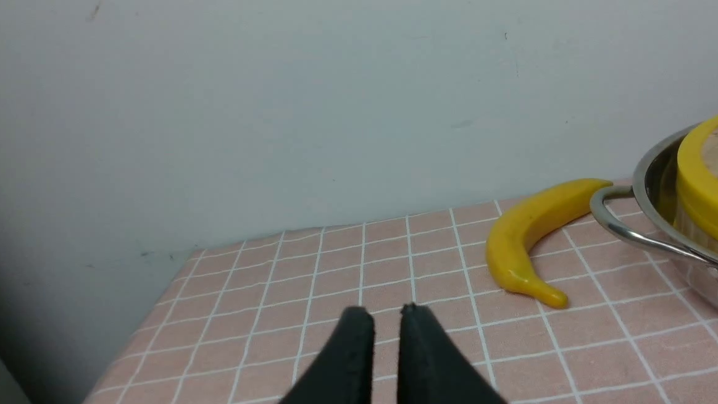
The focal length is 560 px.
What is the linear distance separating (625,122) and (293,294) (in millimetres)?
364

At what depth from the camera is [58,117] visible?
58.7cm

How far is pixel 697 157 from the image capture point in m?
0.368

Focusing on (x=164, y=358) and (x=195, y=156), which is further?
(x=195, y=156)

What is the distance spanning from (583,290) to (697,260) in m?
0.109

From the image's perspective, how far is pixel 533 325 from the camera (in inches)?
15.70

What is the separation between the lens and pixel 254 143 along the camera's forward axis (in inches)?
23.05

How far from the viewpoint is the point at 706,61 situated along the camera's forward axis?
516mm

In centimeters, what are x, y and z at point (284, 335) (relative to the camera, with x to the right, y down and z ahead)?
(-6.2, 11.0, 46.2)

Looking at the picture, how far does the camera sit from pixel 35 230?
0.656 meters

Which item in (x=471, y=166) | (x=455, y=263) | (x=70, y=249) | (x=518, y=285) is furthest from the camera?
(x=70, y=249)

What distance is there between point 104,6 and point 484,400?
22.09 inches

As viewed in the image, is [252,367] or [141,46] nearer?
[252,367]

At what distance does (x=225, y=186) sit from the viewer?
61.1 centimetres

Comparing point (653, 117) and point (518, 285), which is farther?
point (653, 117)

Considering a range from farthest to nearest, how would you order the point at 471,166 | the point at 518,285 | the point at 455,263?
the point at 471,166, the point at 455,263, the point at 518,285

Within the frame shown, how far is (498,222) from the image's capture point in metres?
0.479

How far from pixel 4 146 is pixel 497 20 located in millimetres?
524

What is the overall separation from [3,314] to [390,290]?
0.542 metres

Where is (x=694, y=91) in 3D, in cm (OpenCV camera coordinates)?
(32.1, -10.6, 52.9)

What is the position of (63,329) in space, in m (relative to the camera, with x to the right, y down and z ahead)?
(-0.379, 0.164, 0.728)

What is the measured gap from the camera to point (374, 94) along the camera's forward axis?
552mm

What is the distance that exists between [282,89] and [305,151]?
0.068 m
